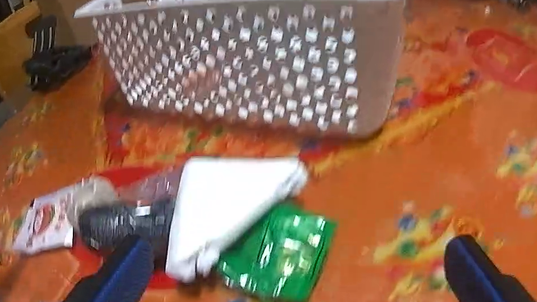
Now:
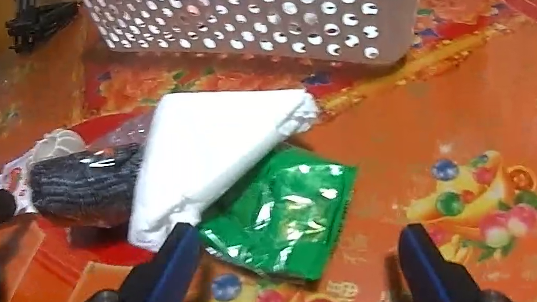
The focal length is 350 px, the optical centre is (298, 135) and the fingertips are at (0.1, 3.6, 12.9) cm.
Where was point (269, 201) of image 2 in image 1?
[269, 244]
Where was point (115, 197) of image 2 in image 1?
[154, 239]
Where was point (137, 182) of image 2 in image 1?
[171, 229]
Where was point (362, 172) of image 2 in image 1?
[341, 224]
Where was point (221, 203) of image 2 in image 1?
[234, 246]
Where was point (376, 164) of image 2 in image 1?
[352, 217]
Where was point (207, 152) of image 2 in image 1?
[225, 208]
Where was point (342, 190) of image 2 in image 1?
[325, 238]
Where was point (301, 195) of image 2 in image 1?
[294, 240]
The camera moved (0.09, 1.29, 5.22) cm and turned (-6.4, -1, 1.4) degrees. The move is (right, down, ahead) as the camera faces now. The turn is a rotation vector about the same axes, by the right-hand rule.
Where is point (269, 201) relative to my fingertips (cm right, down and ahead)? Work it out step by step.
In image 1: (269, 244)
Lens distortion: small
With the camera's turn undone = (269, 244) rotated by (6.4, 1, -1.4) degrees = (278, 203)
Shift in x = 278 − 269 = 9 px, too small to triangulate
Depth by eye ≈ 14.9 cm
Right of the camera = (x − centre x) × depth ÷ focal length = (269 − 298) × 14.9 ÷ 350 = -1.2 cm
Down from the camera = (y − centre y) × depth ÷ focal length = (201 − 135) × 14.9 ÷ 350 = 2.8 cm
From the fingertips = (right, down, depth) − fingertips = (-1.2, 2.8, 14.9) − (0.1, 3.6, 12.9) = (-1.3, -0.8, 2.0) cm
Between the fingers? no
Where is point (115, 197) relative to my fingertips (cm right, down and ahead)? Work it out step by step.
In image 1: (154, 239)
Lens distortion: large, but it mostly cancels out here
With the camera's turn undone = (154, 239) rotated by (6.4, 1, -1.4) degrees = (167, 200)
Shift in x = 167 − 115 = 52 px
Pixels from centre = 167 − 298 = -131 px
Depth = (focal length × move right − pixels from centre × move ahead) ÷ shift = (350 × 0.09 − (-131) × 5.22) ÷ 52 = (31.5 − (-683.82)) ÷ 52 = 715.32 ÷ 52 = 13.8 cm
Right of the camera ≈ -8.0 cm
Down from the camera ≈ 2.7 cm
From the fingertips = (right, down, depth) − fingertips = (-8.0, 2.7, 13.8) − (0.1, 3.6, 12.9) = (-8.1, -0.9, 0.9) cm
Between the fingers? no
